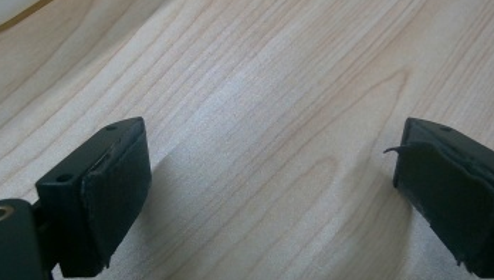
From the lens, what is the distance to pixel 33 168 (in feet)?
0.339

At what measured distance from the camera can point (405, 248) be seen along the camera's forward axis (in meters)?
0.091

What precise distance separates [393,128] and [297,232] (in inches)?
2.00

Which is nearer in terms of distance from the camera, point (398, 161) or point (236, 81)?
point (398, 161)

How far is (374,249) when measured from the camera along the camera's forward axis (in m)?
0.091

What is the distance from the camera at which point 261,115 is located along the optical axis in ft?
0.364

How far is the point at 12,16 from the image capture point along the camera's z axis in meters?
0.130

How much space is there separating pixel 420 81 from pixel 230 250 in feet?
0.307

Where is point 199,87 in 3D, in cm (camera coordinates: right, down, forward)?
(-1.8, -2.0, 11.6)

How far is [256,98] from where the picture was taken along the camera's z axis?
4.48 inches

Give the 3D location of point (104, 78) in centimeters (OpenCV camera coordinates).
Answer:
(-5.4, -2.3, 11.8)

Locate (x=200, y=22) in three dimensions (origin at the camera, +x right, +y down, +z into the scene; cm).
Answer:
(-1.9, -5.0, 13.0)

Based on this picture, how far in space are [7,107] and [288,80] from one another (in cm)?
10.4

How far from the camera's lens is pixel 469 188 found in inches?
2.52

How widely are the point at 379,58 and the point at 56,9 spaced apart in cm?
13.8

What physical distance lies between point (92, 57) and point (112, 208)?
0.253ft

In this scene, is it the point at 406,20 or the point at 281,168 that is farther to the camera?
the point at 406,20

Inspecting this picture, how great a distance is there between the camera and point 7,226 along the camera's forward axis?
5.8 centimetres

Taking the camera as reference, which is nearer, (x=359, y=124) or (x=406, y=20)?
(x=359, y=124)

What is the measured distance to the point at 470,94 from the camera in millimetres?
114

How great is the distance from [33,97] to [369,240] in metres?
0.128
